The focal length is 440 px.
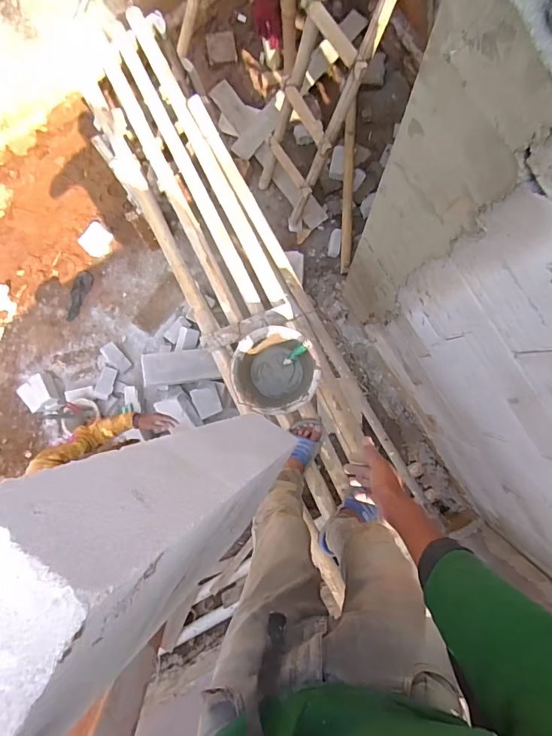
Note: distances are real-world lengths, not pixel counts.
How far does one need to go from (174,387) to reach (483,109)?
2.400 m

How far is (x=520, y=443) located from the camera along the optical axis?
121.7cm

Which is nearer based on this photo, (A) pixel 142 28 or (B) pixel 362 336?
(A) pixel 142 28

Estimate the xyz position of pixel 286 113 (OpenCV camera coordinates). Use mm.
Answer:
(55, -1378, 2367)

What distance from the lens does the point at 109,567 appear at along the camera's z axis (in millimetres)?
245

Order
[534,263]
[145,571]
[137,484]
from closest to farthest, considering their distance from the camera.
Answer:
[145,571], [137,484], [534,263]

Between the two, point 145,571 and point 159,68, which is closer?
point 145,571

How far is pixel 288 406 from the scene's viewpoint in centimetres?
124.3

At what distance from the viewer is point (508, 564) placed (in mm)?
1987

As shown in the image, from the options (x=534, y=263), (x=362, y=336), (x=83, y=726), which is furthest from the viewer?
(x=362, y=336)

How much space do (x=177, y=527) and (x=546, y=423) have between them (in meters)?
0.959

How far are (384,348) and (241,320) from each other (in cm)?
102.7

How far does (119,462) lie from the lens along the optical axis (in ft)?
1.166

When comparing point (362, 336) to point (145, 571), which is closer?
point (145, 571)

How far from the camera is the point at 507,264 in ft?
2.530

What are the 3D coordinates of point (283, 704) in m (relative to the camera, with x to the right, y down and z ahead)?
(0.008, 0.359, 0.466)

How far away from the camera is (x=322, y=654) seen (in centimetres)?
54.6

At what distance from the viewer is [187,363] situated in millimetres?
2638

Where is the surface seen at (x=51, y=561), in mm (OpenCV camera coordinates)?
(-116, 100, 226)

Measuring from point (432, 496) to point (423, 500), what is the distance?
34.2 cm

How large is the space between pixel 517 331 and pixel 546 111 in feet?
1.580

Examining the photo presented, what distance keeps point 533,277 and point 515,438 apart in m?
0.673

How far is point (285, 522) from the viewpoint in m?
0.849
